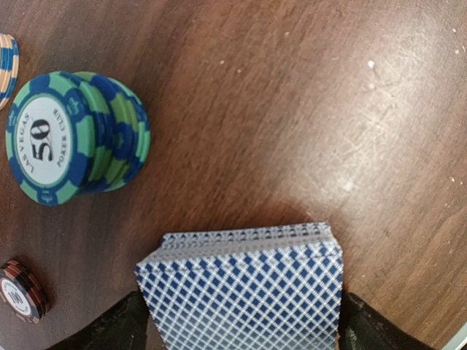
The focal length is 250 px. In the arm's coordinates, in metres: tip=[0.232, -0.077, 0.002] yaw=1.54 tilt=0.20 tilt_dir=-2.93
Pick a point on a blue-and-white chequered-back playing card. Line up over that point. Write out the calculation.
Blue-and-white chequered-back playing card: pixel (253, 288)
Spot straight below the gripper: (242, 309)
Offset right in the image ≈ 0.004 m
Offset up in the image ≈ 0.026 m
Image right, in the arm's axes = (cos(yaw), sin(yaw)) = (cos(1.54), sin(1.54)) = (0.031, 1.000)
Image up, in the arm's axes = (-sin(yaw), cos(yaw)) = (-1.000, 0.031)
Move = offset right × image right + offset up × image up = 0.004 × (0.031, 1.000) + 0.026 × (-1.000, 0.031) = (-0.026, 0.005) m
New position = tip + move = (0.232, -0.077) + (-0.026, 0.005) = (0.206, -0.072) m
Length of the move = √((-0.026)² + 0.005²) = 0.026 m
Lined up already (within 0.02 m)? 0.026 ≥ 0.02, so no
